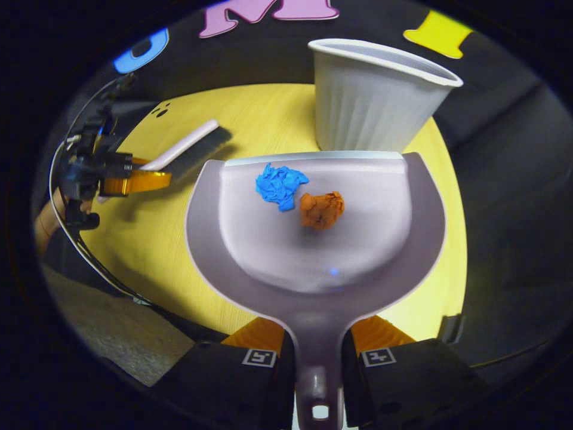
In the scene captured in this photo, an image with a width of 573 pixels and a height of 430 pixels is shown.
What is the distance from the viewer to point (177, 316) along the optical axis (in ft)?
0.82

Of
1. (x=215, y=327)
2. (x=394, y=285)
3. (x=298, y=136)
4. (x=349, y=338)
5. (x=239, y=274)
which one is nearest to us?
(x=349, y=338)

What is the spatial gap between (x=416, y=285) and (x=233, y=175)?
0.20 metres

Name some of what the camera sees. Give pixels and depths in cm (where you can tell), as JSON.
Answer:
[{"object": "white ribbed bin", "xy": [375, 95], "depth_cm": 16.6}, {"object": "orange paper wad", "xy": [322, 209], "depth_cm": 16.3}, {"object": "blue paper wad", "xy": [280, 186], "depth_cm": 17.5}, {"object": "broom", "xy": [190, 149]}, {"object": "grey dustpan", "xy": [316, 257], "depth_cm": 15.6}]

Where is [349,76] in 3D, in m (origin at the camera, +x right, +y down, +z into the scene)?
(0.062, -0.183, 0.155)

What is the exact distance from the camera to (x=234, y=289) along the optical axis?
12.9 cm

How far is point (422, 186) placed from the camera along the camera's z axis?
0.446 feet

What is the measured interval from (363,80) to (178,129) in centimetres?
50.5

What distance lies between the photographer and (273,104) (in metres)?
0.43

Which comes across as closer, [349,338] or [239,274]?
[349,338]

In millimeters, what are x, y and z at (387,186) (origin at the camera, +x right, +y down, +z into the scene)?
(92, -31, 157)

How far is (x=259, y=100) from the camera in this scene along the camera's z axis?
45.2 cm

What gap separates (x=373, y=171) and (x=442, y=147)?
36.3cm

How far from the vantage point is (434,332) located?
19.3 centimetres

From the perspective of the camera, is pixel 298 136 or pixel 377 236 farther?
pixel 298 136

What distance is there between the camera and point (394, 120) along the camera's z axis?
7.77 inches

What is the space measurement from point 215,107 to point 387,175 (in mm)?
549

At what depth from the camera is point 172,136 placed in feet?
1.41
